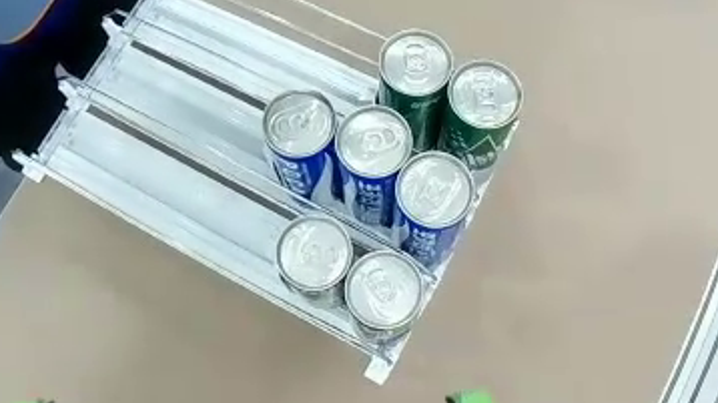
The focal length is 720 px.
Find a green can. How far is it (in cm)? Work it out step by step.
Position in the image: (484, 91)
Edge pixels: (448, 98), (511, 129)
Span in the image = sqrt((511 - 448)**2 + (129 - 98)**2) = 70 px
True span ~ 4.8 cm
Depth = focal length * true span / span in the image = 720 * 4.8 / 70 = 49.4 cm
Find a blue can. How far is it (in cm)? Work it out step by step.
Position in the image: (374, 141)
Edge pixels: (338, 156), (398, 172)
Span in the image = sqrt((398 - 338)**2 + (172 - 156)**2) = 62 px
True span ~ 4.1 cm
Depth = focal length * true span / span in the image = 720 * 4.1 / 62 = 47.6 cm
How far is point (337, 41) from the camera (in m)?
0.66
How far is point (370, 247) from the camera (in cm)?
56.6
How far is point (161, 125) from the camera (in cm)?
65.5
